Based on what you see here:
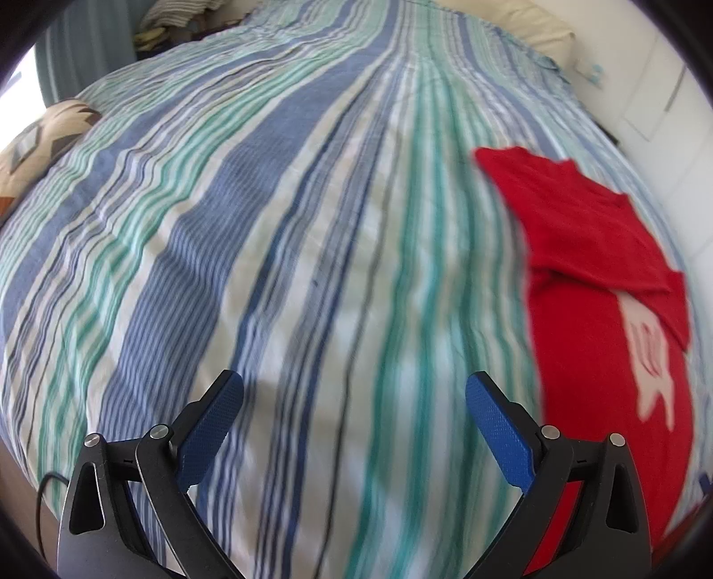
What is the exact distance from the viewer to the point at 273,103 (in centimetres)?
22.8

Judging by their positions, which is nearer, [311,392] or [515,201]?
[311,392]

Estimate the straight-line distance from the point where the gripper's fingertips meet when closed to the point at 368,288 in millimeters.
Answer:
40

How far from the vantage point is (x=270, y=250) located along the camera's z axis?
0.142m

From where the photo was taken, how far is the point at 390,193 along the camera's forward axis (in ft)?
0.576

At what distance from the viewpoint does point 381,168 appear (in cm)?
18.8

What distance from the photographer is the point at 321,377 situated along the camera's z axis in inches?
4.54

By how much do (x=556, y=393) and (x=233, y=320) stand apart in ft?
0.595

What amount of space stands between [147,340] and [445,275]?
16.5cm

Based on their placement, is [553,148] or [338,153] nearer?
[338,153]

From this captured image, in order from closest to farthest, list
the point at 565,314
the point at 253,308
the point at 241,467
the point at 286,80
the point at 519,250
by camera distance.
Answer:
the point at 241,467 → the point at 253,308 → the point at 565,314 → the point at 519,250 → the point at 286,80

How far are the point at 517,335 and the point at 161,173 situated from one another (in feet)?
0.931

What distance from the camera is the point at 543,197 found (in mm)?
194

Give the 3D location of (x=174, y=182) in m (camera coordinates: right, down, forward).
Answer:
(-0.135, -0.086, 0.164)

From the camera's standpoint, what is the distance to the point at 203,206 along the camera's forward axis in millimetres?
153

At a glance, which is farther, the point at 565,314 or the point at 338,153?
the point at 338,153

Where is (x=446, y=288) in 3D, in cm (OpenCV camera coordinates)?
(5.2, -0.4, 14.6)

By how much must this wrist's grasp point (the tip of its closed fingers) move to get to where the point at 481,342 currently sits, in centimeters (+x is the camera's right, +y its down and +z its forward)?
(6.8, -1.0, 0.3)

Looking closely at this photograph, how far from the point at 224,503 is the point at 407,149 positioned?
10.48 inches

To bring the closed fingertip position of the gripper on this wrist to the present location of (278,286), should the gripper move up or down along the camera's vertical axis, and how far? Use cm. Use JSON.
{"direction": "up", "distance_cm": 3.9}

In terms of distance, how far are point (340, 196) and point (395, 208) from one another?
0.036m

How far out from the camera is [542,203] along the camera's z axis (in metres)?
0.186

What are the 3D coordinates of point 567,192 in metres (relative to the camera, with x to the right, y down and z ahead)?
(0.233, -0.112, 0.214)

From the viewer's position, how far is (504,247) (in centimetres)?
17.0

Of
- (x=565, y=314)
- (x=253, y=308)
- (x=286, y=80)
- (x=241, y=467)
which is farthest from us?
(x=286, y=80)

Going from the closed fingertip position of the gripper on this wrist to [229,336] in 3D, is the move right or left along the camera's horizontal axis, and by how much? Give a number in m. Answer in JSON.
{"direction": "left", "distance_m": 0.056}

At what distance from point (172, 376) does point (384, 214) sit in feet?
0.488
